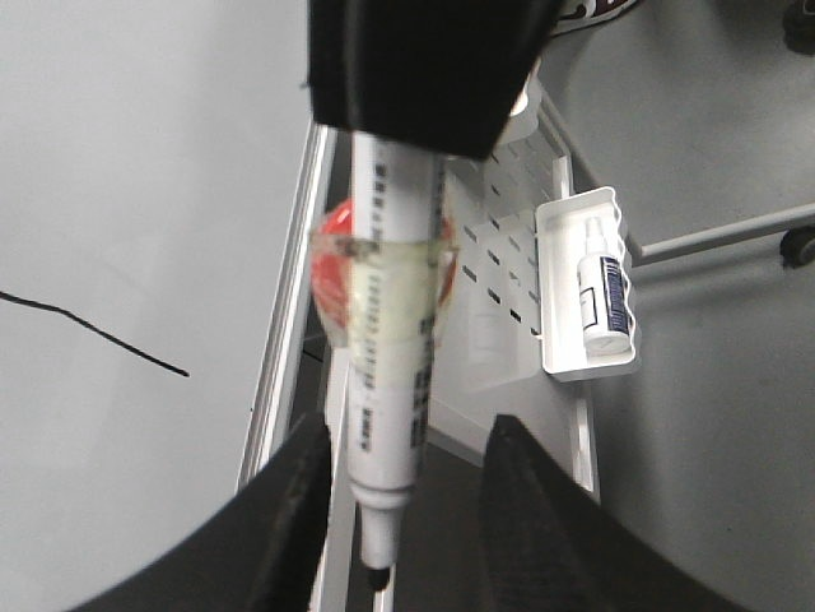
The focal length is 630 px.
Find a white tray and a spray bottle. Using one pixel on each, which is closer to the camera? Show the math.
White tray: pixel (559, 262), depth: about 64.8 cm
Spray bottle: pixel (601, 290), depth: about 58.9 cm
Comparison: 58.9 < 64.8
Closer: spray bottle
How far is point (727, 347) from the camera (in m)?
0.987
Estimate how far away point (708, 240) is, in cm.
102.2
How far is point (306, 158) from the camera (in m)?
0.348
